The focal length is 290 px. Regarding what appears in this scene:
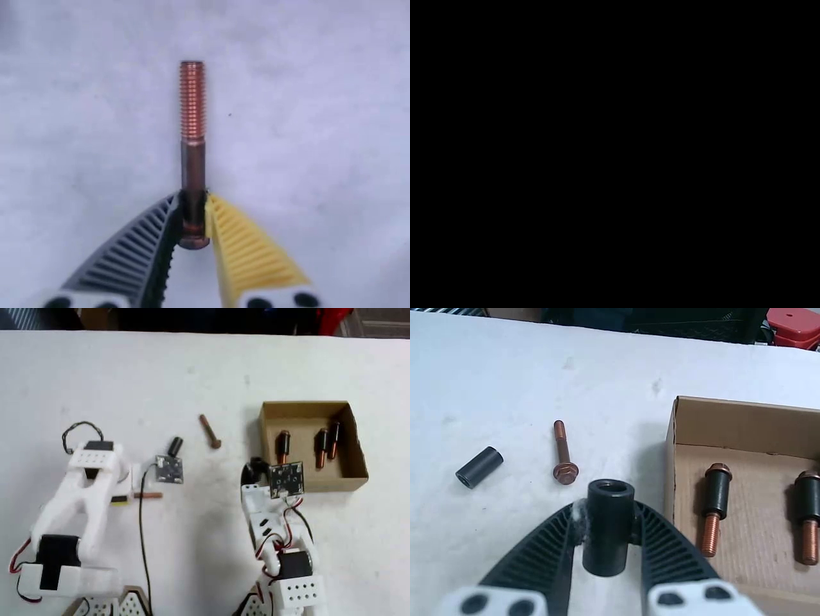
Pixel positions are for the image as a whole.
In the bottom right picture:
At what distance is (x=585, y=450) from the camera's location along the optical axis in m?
0.273

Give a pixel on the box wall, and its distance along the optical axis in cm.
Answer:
(742, 427), 24.1 cm

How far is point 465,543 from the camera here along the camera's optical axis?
210 mm

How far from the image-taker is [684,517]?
21.7cm

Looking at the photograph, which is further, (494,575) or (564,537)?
(564,537)

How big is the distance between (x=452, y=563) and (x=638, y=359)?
312mm

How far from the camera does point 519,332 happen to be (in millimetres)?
430

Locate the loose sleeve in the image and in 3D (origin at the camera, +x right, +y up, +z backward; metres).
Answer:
(479, 467), at (-0.114, -0.004, -0.235)

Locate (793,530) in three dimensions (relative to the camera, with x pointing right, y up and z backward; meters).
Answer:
(0.126, -0.049, -0.212)

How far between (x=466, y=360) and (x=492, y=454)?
0.203 metres

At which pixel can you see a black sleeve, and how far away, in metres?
[606,529], 0.119 metres

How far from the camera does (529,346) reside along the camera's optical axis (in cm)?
40.3

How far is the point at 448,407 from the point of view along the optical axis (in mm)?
310

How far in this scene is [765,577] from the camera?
19.1 centimetres

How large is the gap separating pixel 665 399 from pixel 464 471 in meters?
0.215

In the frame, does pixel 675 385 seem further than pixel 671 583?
Yes

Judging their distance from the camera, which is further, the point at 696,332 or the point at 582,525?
the point at 696,332

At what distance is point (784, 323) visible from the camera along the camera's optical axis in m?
0.998

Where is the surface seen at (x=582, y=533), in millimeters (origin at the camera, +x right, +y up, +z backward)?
(-16, -30, -121)

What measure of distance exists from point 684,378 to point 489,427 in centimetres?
23.2
